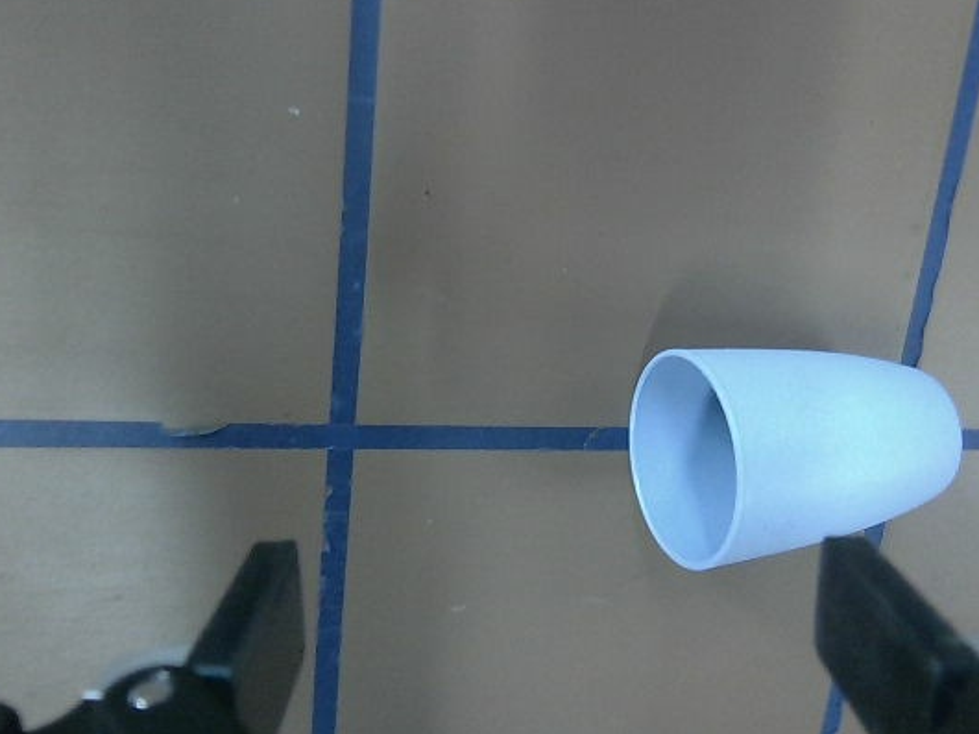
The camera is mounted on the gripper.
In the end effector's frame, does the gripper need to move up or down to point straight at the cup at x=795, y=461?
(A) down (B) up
A
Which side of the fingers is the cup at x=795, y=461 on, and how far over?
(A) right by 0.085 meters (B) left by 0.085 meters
A
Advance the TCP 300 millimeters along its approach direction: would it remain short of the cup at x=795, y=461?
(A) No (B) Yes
A
